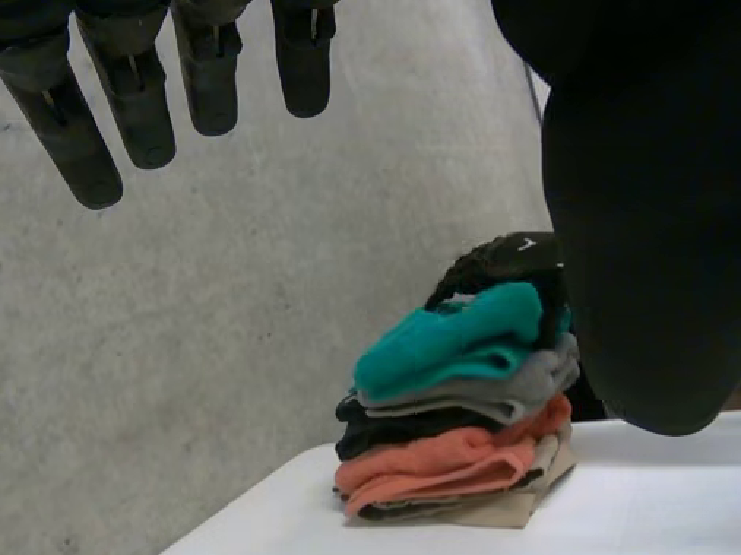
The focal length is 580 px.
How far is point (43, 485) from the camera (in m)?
0.651
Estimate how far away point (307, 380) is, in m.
1.042
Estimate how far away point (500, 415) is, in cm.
55.4
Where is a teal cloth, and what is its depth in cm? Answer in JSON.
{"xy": [483, 338], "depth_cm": 55.1}
